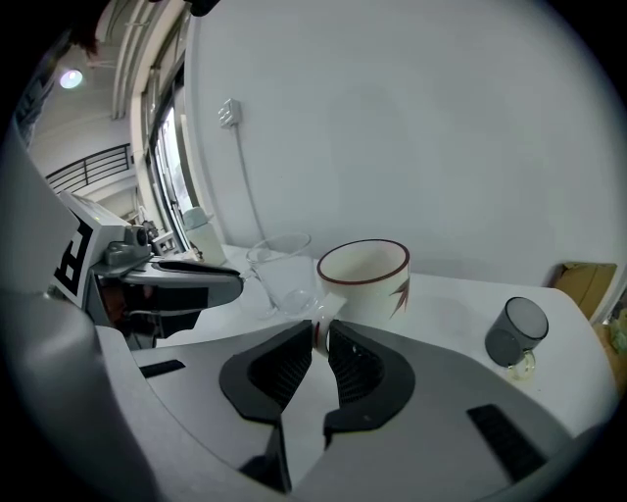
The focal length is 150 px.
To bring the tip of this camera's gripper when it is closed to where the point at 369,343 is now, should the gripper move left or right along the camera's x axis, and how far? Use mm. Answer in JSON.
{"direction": "right", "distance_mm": 34}

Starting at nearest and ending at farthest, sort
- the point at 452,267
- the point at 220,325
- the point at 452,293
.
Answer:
the point at 452,293
the point at 220,325
the point at 452,267

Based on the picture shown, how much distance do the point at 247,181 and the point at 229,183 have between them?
121 mm

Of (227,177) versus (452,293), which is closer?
(452,293)

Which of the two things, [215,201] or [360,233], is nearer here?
[360,233]

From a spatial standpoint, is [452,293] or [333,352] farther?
[452,293]

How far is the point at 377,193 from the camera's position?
324mm

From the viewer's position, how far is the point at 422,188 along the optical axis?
10.71 inches

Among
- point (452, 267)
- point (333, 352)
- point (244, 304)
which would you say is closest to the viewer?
point (333, 352)

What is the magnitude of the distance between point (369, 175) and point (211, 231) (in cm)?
45.2

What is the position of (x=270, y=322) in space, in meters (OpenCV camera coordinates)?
(-0.068, 0.106, 0.195)

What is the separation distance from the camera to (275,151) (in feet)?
1.272

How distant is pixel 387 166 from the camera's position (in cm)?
28.7

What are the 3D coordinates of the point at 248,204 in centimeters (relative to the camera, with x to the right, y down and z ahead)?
(-27.3, -17.6, 53.6)

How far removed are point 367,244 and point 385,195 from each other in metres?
0.248

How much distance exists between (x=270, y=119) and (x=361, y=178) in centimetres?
32.8

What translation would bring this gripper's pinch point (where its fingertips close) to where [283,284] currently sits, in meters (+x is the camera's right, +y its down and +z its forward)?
(-0.031, -0.013, 0.053)

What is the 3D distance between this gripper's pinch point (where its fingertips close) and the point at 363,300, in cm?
4.4

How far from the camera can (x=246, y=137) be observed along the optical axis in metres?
0.406

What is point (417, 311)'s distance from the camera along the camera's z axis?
16.1cm

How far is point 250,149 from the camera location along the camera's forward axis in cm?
42.2

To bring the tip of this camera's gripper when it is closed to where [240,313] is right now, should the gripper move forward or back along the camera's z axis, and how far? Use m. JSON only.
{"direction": "forward", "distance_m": 0.112}

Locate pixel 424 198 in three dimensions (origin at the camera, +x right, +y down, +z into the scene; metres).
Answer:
(0.240, -0.114, 0.279)

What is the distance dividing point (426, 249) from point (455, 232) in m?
0.081

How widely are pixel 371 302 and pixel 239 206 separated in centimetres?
63.3

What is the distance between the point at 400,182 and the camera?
0.291 m

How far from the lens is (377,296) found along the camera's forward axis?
10.1 cm
